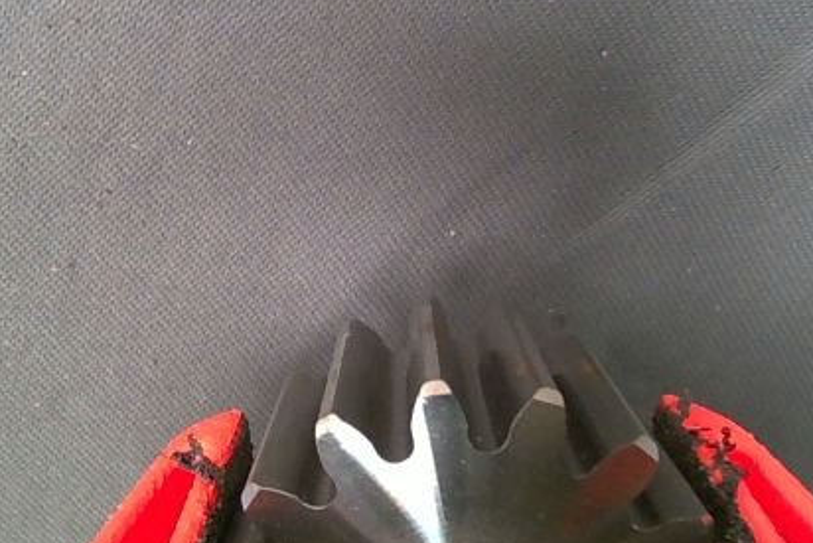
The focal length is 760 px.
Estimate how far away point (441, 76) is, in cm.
11.1
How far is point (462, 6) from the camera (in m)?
0.108
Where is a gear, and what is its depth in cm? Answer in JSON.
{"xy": [464, 532], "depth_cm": 7.1}
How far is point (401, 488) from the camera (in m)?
0.071
